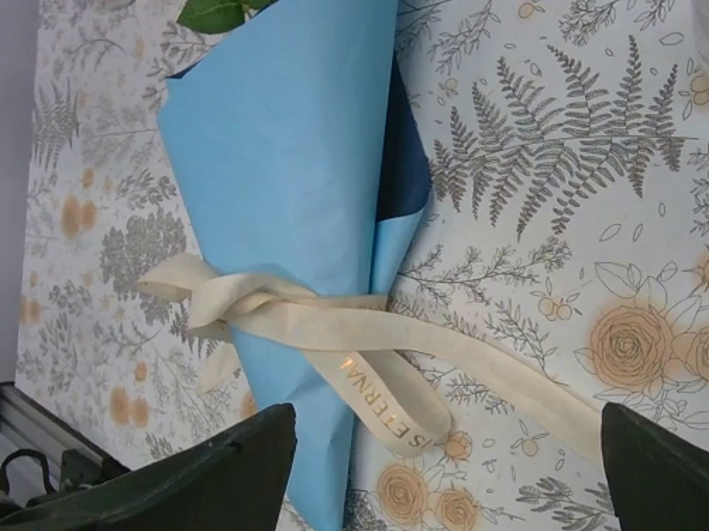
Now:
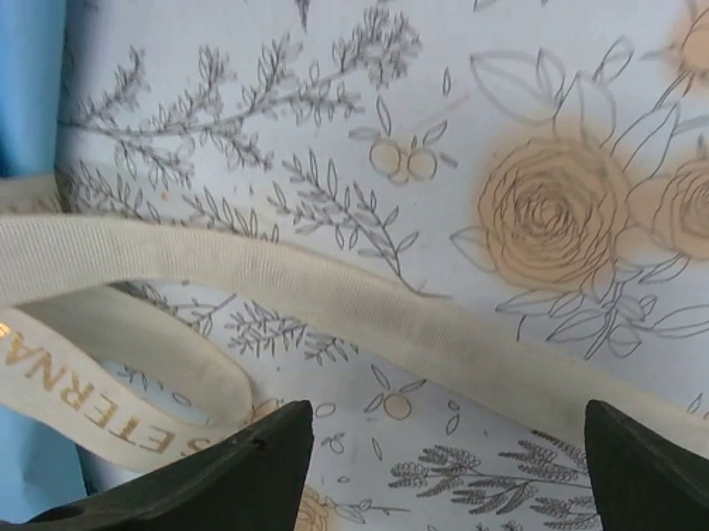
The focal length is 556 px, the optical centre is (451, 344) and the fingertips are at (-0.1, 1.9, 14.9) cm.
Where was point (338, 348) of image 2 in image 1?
[503, 406]
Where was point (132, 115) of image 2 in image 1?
[430, 272]
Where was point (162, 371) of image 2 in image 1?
[408, 402]
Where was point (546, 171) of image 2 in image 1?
[628, 323]
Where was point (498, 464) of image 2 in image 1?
[583, 496]
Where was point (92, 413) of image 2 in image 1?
[375, 408]
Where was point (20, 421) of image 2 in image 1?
[340, 406]
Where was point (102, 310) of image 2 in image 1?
[388, 364]
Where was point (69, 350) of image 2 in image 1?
[375, 376]
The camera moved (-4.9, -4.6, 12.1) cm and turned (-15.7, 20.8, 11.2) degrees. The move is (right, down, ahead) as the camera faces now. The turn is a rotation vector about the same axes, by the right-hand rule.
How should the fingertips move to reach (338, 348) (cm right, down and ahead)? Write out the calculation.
Same point in image 1: (503, 406)
Lens distortion: small
Corrected for the turn = (503, 406) rotated by (15.7, -20.8, -11.2) degrees = (293, 260)
Shift in y = 260 - 348 = -88 px
Pixels from centre = 260 - 344 = -84 px
Depth = (focal length * move down - pixels from centre * move ahead) / shift = (556 * (-4.6) - (-84) * 12.1) / (-88) = (-2557.6 - (-1016.4)) / (-88) = -1541.2 / (-88) = 17.5 cm
Right of the camera = (x - centre x) * depth / focal length = (338 - 451) * 17.5 / 556 = -3.6 cm
Down from the camera = (y - centre y) * depth / focal length = (348 - 344) * 17.5 / 556 = 0.1 cm
Offset = (right, down, depth) - fingertips = (-3.6, 0.1, 17.5) - (-0.1, 1.9, 14.9) = (-3.5, -1.8, 2.6) cm
Would the fingertips close on that exact spot? no
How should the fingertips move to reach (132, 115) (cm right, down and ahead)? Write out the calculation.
Same point in image 1: (430, 272)
Lens distortion: small
Corrected for the turn = (430, 272) rotated by (15.7, -20.8, -11.2) degrees = (171, 120)
Shift in x = 171 - 132 = 39 px
Pixels from centre = 171 - 451 = -280 px
Depth = (focal length * move right - pixels from centre * move ahead) / shift = (556 * (-4.9) - (-280) * 12.1) / 39 = (-2724.4 - (-3388)) / 39 = 663.6 / 39 = 17.0 cm
Right of the camera ≈ -9.9 cm
Down from the camera ≈ -7.1 cm
Offset = (right, down, depth) - fingertips = (-9.9, -7.1, 17.0) - (-0.1, 1.9, 14.9) = (-9.8, -9.0, 2.1) cm
Would the fingertips close on that exact spot? no
